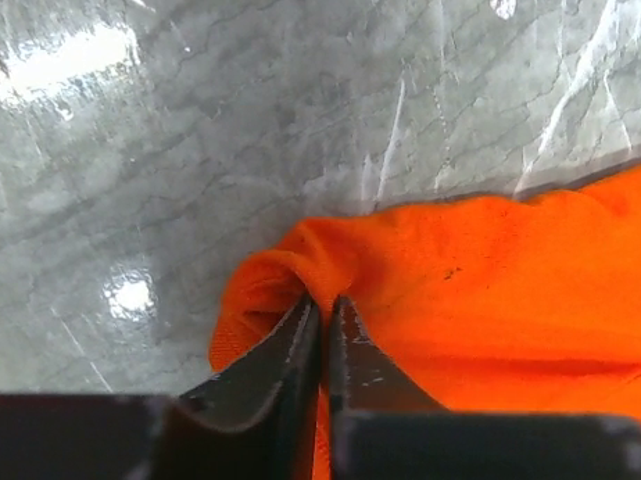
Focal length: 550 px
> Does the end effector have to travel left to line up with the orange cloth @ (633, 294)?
No.
